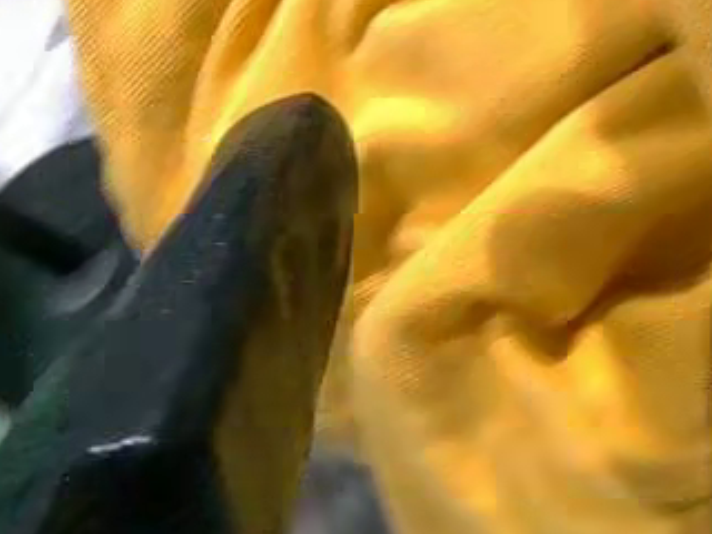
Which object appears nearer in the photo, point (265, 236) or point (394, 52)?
point (265, 236)

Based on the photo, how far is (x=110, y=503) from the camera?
0.064 meters

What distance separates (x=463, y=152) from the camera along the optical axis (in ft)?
0.436

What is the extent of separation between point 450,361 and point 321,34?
5.7 centimetres

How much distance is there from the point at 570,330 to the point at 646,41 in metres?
0.044

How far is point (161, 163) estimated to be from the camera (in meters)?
0.179

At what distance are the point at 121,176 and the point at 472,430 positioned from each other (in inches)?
3.57

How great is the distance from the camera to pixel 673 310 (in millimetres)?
118

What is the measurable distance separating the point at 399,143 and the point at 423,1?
23 millimetres

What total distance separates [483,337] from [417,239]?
1.8 cm

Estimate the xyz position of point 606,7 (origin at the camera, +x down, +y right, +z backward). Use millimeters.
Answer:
(-36, 34, -118)

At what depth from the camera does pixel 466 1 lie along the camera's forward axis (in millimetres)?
134

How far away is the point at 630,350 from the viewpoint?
0.406 feet

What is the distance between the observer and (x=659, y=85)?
0.112m

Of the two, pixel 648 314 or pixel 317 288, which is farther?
pixel 648 314

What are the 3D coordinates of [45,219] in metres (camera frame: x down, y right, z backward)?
(-0.052, -0.313, -0.974)

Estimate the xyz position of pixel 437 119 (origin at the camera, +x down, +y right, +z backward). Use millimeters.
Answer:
(-22, 12, -134)

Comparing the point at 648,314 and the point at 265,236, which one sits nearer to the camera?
the point at 265,236

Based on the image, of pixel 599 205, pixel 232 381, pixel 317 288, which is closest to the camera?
pixel 232 381

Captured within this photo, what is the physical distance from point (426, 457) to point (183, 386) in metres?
0.087

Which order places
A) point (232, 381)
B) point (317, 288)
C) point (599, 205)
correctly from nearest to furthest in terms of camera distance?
point (232, 381), point (317, 288), point (599, 205)

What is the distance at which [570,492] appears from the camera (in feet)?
0.440

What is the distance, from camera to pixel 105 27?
182 mm
